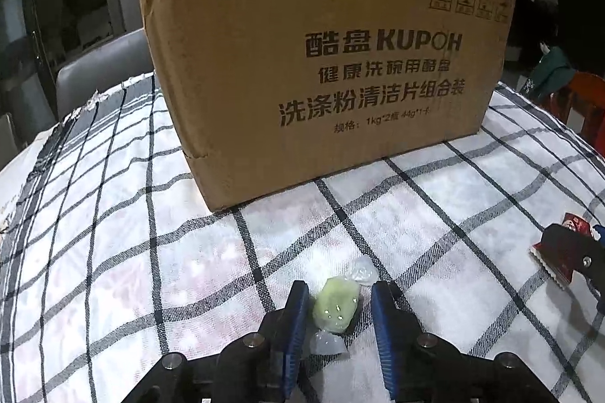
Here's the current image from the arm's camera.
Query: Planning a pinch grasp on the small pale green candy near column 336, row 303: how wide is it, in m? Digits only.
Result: 0.019
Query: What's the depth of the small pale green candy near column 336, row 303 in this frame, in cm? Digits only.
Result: 11.9
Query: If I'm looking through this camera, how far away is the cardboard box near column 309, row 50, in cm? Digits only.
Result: 10.9
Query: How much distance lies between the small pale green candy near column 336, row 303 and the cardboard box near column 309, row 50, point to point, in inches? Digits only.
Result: 4.6
